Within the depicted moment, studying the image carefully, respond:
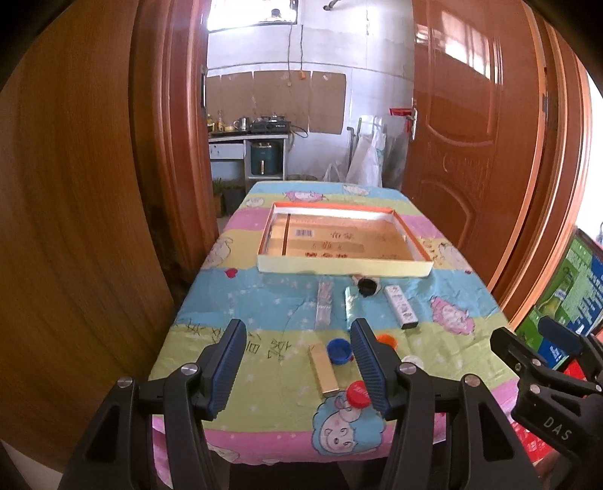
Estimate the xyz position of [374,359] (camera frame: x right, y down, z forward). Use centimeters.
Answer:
(3.0, 3.9, 8.5)

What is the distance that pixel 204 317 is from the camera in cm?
28.2

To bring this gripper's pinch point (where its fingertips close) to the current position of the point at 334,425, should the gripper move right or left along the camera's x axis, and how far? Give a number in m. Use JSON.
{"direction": "right", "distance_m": 0.034}

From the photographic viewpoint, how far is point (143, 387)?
6.4cm

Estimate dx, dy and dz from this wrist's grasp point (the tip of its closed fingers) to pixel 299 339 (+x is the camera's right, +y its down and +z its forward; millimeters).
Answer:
(1, 56, 138)

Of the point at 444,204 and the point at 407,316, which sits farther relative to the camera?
the point at 444,204

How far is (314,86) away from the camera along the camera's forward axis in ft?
5.685

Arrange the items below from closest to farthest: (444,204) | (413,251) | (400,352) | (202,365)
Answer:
1. (202,365)
2. (400,352)
3. (413,251)
4. (444,204)

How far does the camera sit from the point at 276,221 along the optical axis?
1.645ft

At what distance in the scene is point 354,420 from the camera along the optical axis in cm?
18.5

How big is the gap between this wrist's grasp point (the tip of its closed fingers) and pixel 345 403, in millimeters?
137

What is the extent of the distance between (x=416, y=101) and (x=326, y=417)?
53.86 inches

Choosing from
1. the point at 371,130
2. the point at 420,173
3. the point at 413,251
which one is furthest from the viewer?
the point at 371,130

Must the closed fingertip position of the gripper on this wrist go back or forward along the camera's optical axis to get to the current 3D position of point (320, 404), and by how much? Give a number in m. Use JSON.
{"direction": "forward", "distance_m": 0.070}

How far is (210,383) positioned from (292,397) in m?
0.167

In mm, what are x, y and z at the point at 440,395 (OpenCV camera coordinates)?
(51, 48, 62)

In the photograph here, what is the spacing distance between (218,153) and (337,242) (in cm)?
166.4

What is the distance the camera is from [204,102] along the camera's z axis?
0.312 m

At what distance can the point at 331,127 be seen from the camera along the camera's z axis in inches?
77.75

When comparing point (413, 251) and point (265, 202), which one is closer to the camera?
point (413, 251)

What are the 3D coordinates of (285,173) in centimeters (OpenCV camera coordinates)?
(-12.2, -75.4, 185.0)

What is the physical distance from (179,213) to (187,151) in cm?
10.1

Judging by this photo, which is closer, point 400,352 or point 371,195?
point 400,352

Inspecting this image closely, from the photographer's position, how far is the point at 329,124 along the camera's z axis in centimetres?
195.6

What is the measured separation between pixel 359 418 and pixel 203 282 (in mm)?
286

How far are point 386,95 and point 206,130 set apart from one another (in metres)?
2.242

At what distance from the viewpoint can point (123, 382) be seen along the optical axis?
0.193ft
